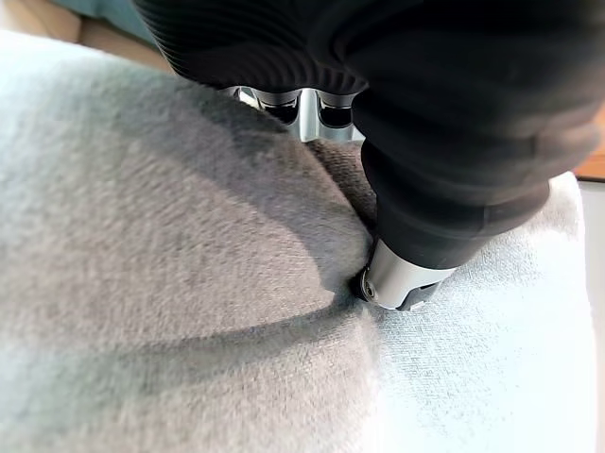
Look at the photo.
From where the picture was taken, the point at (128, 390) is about 7.2 cm away.
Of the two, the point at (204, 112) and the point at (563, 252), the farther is the point at (563, 252).
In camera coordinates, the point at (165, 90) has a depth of 8.1 cm.
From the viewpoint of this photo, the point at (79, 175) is 7.4 cm away.
